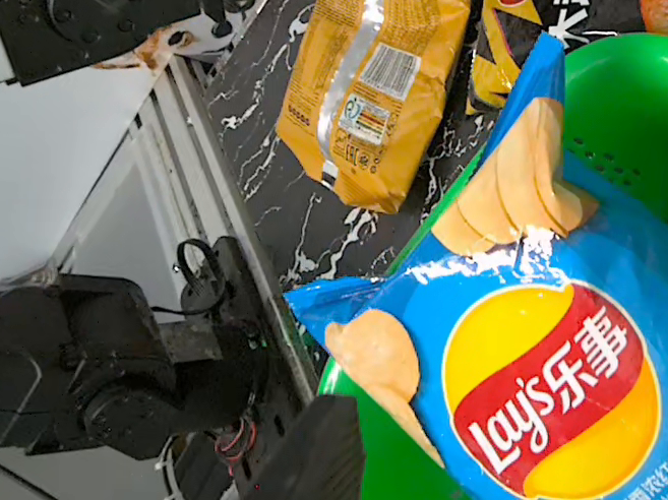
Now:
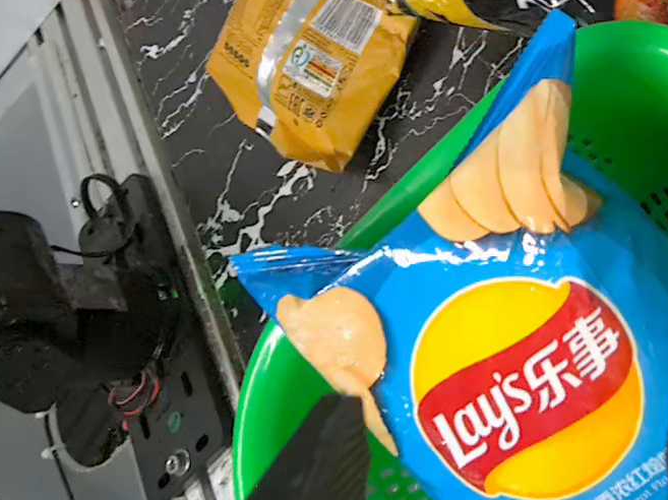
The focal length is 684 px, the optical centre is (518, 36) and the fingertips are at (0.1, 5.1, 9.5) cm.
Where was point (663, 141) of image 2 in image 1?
out of view
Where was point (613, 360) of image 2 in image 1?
[624, 357]
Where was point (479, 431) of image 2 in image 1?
[511, 436]
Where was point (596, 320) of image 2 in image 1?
[603, 319]
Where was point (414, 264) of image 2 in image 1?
[433, 280]
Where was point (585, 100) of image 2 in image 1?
[594, 116]
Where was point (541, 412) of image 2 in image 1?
[564, 413]
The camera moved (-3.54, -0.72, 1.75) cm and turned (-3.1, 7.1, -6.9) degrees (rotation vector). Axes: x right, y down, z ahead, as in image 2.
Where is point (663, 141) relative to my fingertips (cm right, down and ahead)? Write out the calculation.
Same point in image 1: out of view, so can't triangulate
Depth by eye ≈ 32.2 cm
Right of the camera ≈ 6.8 cm
Down from the camera ≈ 4.6 cm
Offset = (right, down, depth) - fingertips = (6.8, 4.6, 32.2) - (0.1, 5.1, 9.5) = (6.7, -0.5, 22.7) cm
Between the fingers? no
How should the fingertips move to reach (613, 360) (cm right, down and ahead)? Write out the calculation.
Same point in image 1: (624, 357)
Lens distortion: small
Corrected for the turn = (624, 357) rotated by (3.1, -7.1, 6.9) degrees = (501, 316)
Shift in x = 501 - 613 = -112 px
Pixels from centre = 501 - 518 = -17 px
Depth = (focal length · move right - pixels from centre · move ahead) / shift = (684 · (-3.54) - (-17) · 1.75) / (-112) = (-2421.36 - (-29.75)) / (-112) = -2391.61 / (-112) = 21.4 cm
Right of the camera ≈ 3.0 cm
Down from the camera ≈ 9.4 cm
Offset = (right, down, depth) - fingertips = (3.0, 9.4, 21.4) - (0.1, 5.1, 9.5) = (2.9, 4.3, 11.9) cm
Between the fingers? no
